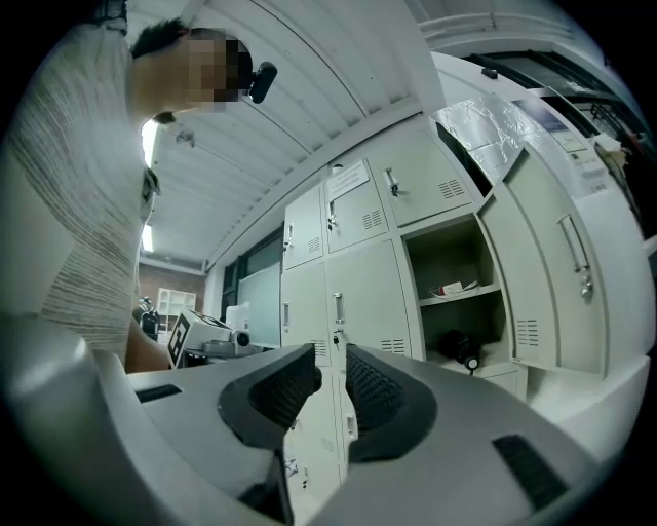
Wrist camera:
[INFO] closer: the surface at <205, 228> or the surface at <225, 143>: surface at <225, 143>
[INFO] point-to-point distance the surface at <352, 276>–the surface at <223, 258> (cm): 401
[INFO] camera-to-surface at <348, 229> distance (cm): 62
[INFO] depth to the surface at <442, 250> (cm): 68
